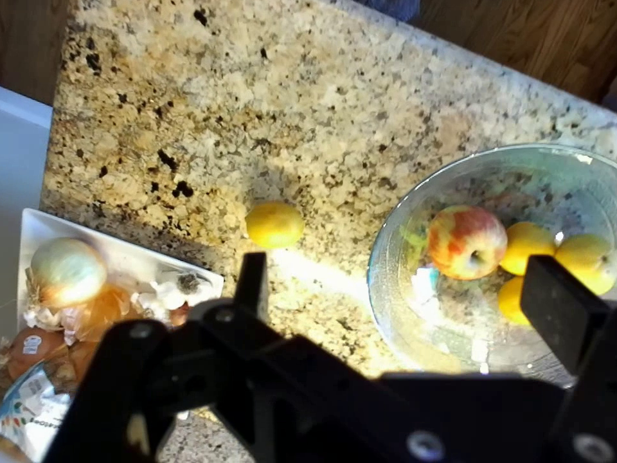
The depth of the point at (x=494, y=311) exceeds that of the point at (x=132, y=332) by 50 centimeters.
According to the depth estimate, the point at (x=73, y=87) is 56 centimeters from the camera.
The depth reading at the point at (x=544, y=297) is 15 centimeters.
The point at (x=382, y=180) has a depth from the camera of 56 centimeters.
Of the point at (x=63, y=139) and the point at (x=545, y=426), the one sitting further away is the point at (x=63, y=139).
